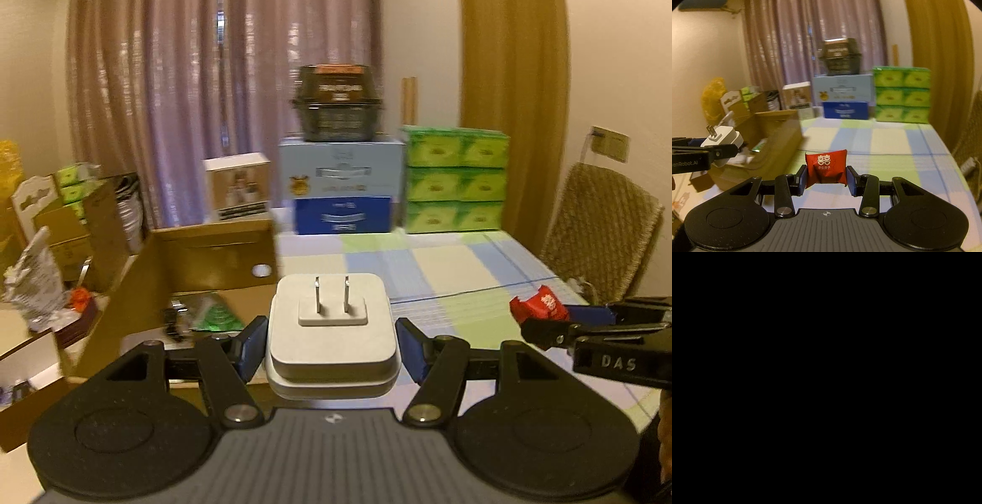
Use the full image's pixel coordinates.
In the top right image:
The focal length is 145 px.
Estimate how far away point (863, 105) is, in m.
0.65
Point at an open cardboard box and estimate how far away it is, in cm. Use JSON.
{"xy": [780, 136], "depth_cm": 41.0}
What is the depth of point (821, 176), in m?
0.14
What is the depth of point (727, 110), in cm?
127.2
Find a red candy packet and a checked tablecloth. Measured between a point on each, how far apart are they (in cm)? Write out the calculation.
Red candy packet: at (827, 169), depth ≈ 13.6 cm
Checked tablecloth: at (885, 151), depth ≈ 46.1 cm
Offset across the image ≈ 20.0 cm
Depth offset = 46.1 - 13.6 = 32.5 cm
Straight-line distance = √(offset across the image² + depth offset²) = √(20.0² + 32.5²) = 38.2 cm
